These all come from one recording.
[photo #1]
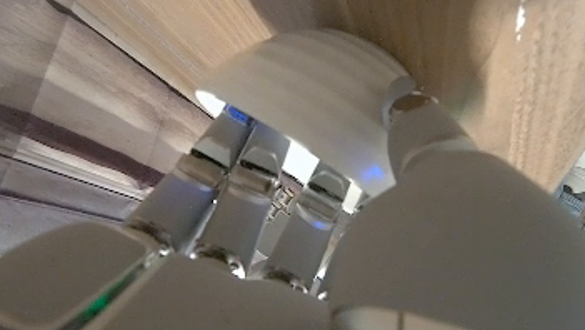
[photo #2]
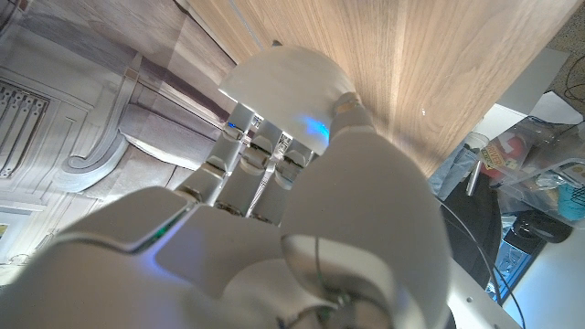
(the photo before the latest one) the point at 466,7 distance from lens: 12.2 centimeters
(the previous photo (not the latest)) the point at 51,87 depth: 64.5 centimeters
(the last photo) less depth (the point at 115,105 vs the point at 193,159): The point at 115,105
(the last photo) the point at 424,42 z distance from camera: 21.7 centimeters
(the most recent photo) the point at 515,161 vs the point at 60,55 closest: The point at 60,55
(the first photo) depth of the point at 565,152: 15.3 centimeters
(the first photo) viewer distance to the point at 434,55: 15.5 centimeters
